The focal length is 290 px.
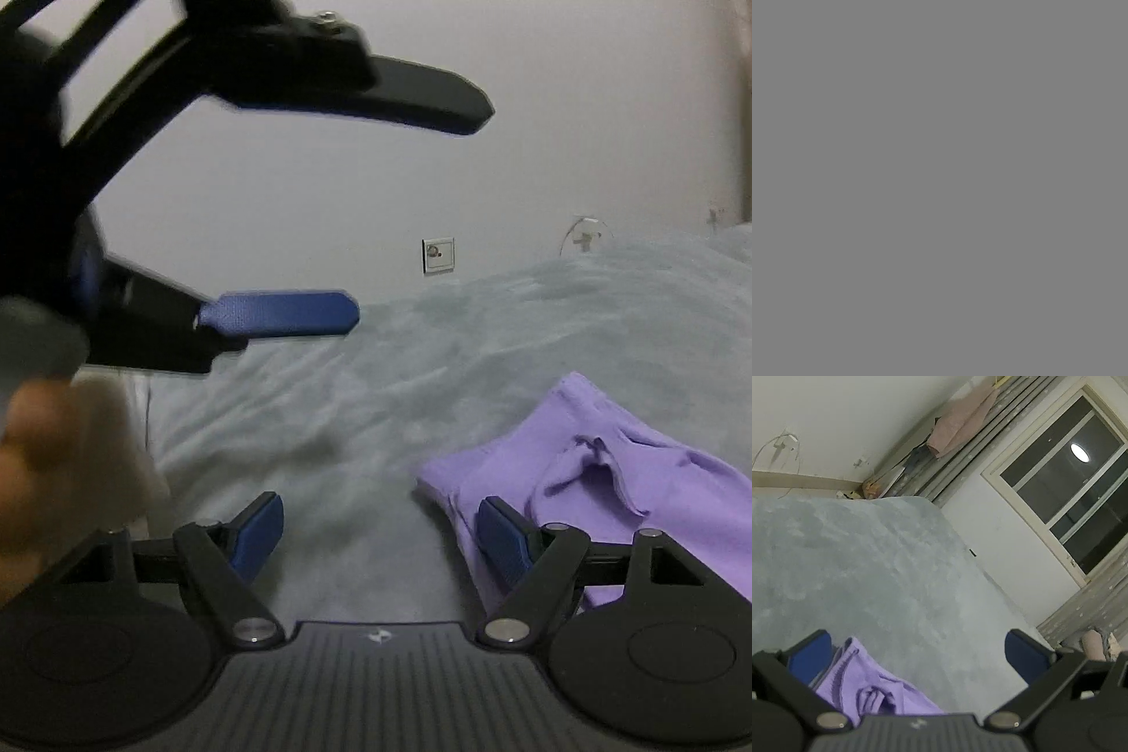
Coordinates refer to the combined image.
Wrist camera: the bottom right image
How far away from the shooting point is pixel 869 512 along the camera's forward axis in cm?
65.2

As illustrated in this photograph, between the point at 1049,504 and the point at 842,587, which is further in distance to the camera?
the point at 1049,504

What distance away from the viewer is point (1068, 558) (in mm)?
2441

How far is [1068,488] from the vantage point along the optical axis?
7.920 ft

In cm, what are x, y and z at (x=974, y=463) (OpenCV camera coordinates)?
(28.7, -80.7, 223.6)

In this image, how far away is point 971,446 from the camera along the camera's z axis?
2143mm

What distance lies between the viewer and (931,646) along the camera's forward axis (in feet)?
1.45

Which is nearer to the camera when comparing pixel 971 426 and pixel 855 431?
pixel 855 431

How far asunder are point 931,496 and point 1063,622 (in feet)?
5.06

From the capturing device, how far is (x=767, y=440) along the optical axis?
96.9 cm

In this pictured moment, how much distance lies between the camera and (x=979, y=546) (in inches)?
97.05

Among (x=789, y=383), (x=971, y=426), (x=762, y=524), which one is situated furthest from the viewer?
(x=971, y=426)

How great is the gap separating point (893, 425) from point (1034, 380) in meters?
1.25

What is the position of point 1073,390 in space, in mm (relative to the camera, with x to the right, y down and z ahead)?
(1227, -1545, 2079)

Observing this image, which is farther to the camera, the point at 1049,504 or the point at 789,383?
the point at 1049,504

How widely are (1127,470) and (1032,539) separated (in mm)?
1237

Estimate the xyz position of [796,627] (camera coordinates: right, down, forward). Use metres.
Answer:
(-0.132, 0.059, 0.242)

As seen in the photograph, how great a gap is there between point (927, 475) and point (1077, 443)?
4.709 ft

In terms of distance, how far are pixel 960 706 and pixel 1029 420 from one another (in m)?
2.44

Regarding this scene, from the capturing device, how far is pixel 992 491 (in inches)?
93.19

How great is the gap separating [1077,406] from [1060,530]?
3.951ft

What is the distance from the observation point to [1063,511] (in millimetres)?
2461

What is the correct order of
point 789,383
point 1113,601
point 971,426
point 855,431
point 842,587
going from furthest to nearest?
point 1113,601, point 971,426, point 855,431, point 789,383, point 842,587
